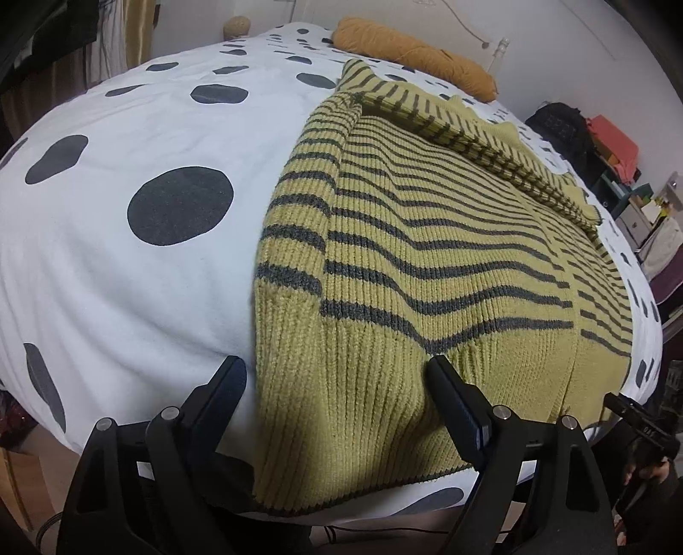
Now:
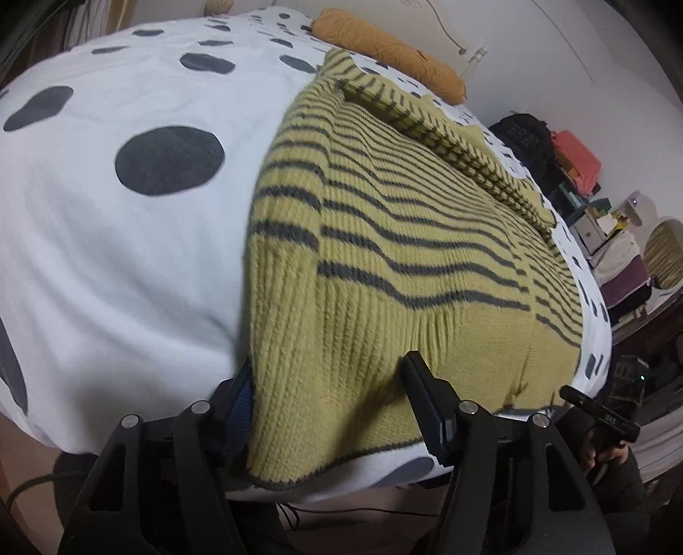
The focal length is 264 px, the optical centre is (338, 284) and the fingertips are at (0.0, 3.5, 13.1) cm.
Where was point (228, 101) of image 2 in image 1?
[240, 133]
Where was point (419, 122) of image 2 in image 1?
[445, 127]
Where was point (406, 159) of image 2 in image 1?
[433, 170]
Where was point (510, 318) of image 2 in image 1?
[550, 340]
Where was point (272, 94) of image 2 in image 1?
[286, 118]
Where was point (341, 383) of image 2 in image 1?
[356, 422]
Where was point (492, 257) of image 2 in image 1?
[529, 273]
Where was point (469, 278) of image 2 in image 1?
[500, 304]
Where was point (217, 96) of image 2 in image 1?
[228, 129]
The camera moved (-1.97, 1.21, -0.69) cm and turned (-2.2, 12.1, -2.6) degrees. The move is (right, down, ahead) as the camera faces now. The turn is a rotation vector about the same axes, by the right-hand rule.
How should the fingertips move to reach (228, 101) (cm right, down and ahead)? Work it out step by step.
Match in image 1: (240, 133)
Lens distortion: too large to triangulate
Depth ~ 14.3 cm
Right of the camera ~ -7.8 cm
Down from the camera ~ -13.1 cm
Offset = (right, down, depth) - fingertips = (-7.8, -13.1, 14.3) - (0.0, 3.5, 13.1) = (-7.8, -16.6, 1.2) cm
Between the fingers? no
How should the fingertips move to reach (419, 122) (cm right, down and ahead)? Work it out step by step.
Match in image 1: (445, 127)
Lens distortion: too large to triangulate
Depth ~ 24.3 cm
Right of the camera ~ 9.1 cm
Down from the camera ~ -18.1 cm
Offset = (right, down, depth) - fingertips = (9.1, -18.1, 24.3) - (0.0, 3.5, 13.1) = (9.1, -21.6, 11.2) cm
Between the fingers? no
